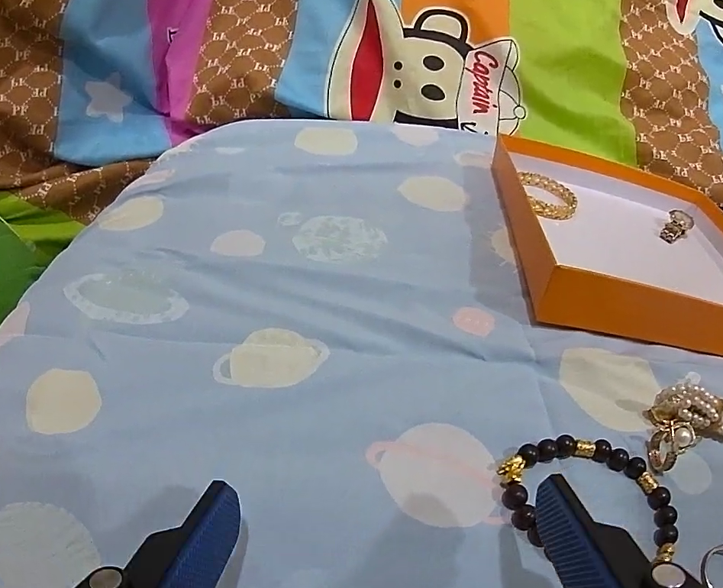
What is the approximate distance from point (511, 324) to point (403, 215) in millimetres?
106

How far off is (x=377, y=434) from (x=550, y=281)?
0.104 meters

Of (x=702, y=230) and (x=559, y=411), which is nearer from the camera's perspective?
(x=559, y=411)

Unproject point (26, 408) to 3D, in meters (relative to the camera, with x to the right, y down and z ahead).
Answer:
(-0.137, 0.041, 0.151)

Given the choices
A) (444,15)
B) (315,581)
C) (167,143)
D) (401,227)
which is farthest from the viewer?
(167,143)

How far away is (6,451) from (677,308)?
0.301 meters

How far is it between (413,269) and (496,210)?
0.101 meters

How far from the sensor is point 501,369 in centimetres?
18.9

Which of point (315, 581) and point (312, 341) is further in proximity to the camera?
point (312, 341)

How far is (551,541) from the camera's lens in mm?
96

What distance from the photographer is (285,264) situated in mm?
235

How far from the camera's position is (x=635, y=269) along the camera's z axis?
0.877ft

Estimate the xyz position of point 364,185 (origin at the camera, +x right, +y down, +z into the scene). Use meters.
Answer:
(0.002, -0.073, 0.313)

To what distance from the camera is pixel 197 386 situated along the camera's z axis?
6.69 inches

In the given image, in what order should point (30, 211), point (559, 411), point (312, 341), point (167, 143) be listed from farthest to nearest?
point (167, 143), point (30, 211), point (312, 341), point (559, 411)

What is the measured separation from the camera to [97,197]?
469 millimetres

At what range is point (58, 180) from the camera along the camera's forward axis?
431mm

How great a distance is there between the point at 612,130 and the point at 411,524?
1.647ft

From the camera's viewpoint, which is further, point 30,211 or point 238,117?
point 238,117

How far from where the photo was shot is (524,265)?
24.1cm

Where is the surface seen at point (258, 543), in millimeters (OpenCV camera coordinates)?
(-32, 73, 123)

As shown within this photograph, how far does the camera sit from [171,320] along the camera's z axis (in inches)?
7.80

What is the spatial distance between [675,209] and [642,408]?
249mm
